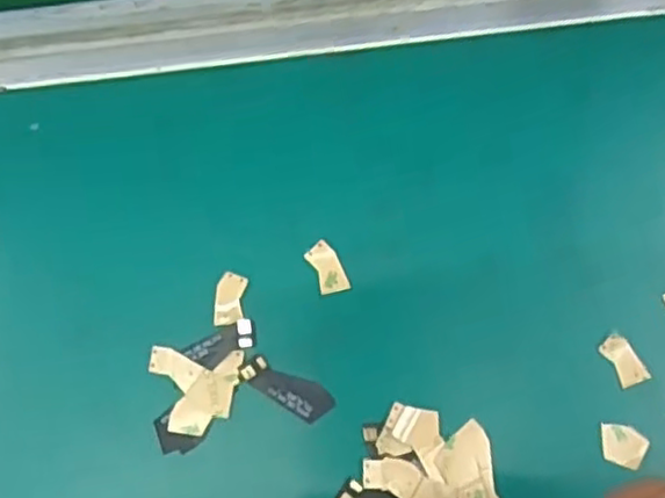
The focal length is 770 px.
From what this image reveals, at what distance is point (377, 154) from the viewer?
1.047 ft

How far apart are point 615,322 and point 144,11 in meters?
0.235

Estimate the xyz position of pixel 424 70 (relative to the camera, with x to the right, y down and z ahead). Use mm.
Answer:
(39, -75, 328)

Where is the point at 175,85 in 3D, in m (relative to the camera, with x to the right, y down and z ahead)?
(-0.065, -0.068, 0.323)

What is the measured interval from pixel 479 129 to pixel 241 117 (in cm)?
9.9

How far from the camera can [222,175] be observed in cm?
31.3

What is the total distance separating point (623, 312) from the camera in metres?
0.300

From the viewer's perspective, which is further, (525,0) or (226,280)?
(525,0)

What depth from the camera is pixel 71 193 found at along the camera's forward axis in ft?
1.015

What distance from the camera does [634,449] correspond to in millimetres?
285

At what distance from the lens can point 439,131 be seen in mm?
323

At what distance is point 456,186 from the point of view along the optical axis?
12.50 inches

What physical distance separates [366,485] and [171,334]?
93 mm

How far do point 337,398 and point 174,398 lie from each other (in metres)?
0.061

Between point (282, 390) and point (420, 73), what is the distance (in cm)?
14.4

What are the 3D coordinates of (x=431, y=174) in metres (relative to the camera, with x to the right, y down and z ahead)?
(0.041, -0.031, 0.319)

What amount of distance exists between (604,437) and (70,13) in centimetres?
28.1

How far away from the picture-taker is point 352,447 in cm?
28.5

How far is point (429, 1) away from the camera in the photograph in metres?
0.336

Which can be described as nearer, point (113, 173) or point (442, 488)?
point (442, 488)
